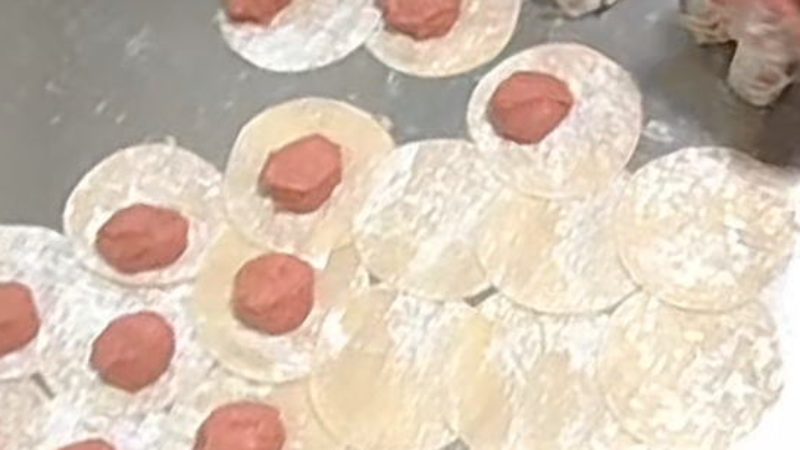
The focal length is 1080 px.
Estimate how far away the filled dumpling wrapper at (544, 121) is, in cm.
53.4
